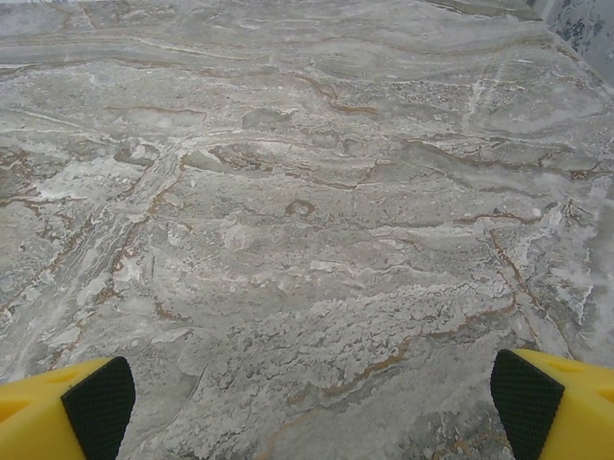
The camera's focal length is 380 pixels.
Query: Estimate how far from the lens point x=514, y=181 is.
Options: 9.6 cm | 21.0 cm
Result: 21.0 cm
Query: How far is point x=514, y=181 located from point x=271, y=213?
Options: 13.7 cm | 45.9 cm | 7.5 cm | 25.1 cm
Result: 13.7 cm
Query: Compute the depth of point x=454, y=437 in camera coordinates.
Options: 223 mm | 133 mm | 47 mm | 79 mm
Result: 133 mm
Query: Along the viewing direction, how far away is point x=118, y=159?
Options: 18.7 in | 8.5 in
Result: 8.5 in
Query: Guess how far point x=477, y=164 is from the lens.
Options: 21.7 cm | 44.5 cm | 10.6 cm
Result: 21.7 cm
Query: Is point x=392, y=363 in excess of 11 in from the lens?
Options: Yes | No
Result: No
